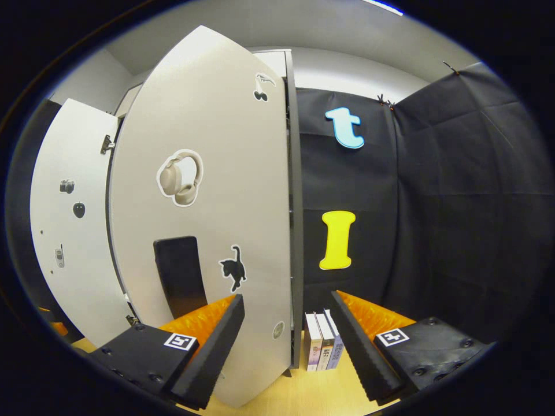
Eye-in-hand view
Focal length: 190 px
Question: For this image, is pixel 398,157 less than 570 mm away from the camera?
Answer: No.

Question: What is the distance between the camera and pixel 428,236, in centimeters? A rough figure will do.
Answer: Around 61 cm.

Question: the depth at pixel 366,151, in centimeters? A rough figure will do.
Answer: Around 82 cm.

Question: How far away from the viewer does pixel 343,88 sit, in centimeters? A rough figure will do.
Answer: Around 89 cm.

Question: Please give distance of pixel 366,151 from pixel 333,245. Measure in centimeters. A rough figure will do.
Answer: Around 56 cm.

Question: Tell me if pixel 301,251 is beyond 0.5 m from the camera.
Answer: No.

